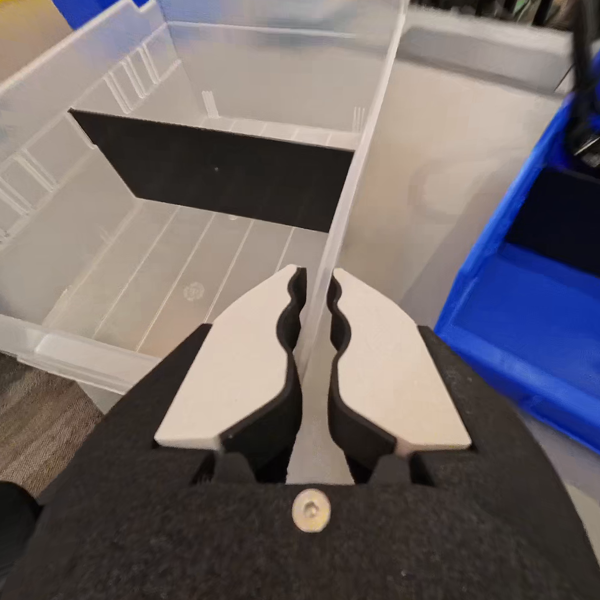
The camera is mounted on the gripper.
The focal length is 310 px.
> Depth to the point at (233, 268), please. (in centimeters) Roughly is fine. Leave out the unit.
24
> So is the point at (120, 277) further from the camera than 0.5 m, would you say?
no
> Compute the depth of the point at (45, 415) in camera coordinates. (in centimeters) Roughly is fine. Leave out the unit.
98
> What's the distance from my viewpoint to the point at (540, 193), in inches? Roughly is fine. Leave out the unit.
9
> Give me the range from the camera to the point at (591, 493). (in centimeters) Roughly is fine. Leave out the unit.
18
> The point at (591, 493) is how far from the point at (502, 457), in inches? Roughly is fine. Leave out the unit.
8
